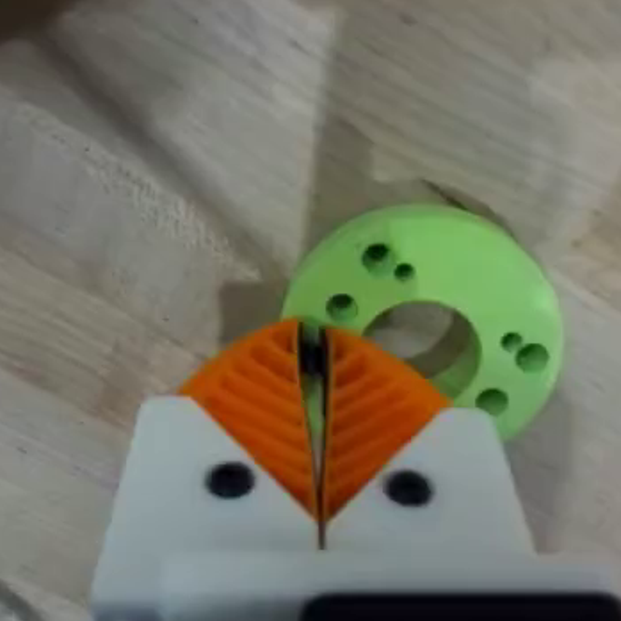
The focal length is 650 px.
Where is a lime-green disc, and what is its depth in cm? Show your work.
Location: (426, 253)
Edge pixels: (330, 236), (562, 365)
Span in pixels = sqrt((562 - 330)**2 + (365 - 236)**2) = 265 px
True span ~ 8.2 cm
Depth = focal length * true span / span in pixels = 650 * 8.2 / 265 = 20.1 cm
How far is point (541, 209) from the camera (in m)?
0.203
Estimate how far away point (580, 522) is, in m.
0.251
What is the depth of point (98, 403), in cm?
23.6
